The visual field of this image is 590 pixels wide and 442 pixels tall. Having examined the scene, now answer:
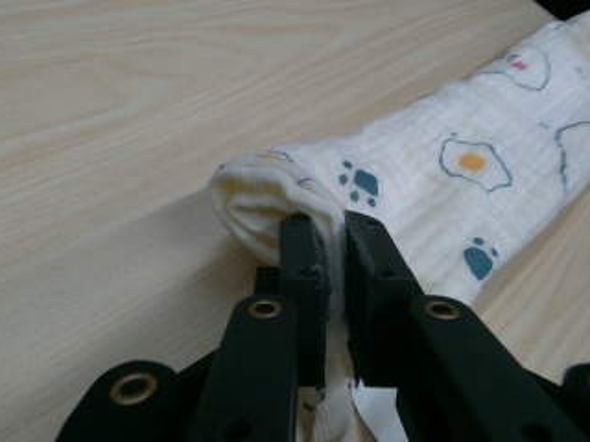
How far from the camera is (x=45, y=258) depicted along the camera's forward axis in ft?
0.375

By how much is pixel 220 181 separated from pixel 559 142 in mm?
177

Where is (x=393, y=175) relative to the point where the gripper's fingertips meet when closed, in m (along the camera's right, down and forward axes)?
(0.028, -0.024, 0.036)

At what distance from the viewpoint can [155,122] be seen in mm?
151

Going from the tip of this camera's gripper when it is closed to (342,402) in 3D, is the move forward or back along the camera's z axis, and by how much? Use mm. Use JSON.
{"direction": "back", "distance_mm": 19}

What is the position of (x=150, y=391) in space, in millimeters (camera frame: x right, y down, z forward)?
(-21, 24, 56)

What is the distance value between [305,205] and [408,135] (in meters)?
0.089

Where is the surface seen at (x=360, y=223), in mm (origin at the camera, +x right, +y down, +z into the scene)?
(15, 1, 95)

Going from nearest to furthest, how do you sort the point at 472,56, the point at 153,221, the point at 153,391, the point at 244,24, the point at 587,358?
the point at 153,391 < the point at 153,221 < the point at 587,358 < the point at 244,24 < the point at 472,56

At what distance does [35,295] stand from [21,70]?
0.089 m

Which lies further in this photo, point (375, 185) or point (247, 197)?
point (375, 185)

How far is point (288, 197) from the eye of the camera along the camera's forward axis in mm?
98

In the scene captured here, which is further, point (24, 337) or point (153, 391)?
point (24, 337)

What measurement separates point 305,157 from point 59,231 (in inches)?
3.03

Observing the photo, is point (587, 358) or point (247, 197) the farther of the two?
point (587, 358)

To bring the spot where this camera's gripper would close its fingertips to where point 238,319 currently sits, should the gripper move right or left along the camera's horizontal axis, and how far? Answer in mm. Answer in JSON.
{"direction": "left", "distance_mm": 18}

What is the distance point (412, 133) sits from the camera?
168mm

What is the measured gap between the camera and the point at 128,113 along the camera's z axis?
0.490ft

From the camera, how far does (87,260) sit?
11.7 centimetres

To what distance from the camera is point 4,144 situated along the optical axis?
0.129 m

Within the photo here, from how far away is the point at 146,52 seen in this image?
169 mm

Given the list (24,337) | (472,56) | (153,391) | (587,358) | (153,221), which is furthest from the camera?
(472,56)

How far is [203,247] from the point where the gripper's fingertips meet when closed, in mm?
42

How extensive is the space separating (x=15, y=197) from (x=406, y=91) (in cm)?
17.9

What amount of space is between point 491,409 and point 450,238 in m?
0.097

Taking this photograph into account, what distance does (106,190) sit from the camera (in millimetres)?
131

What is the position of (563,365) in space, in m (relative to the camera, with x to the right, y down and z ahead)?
(0.100, 0.054, 0.148)
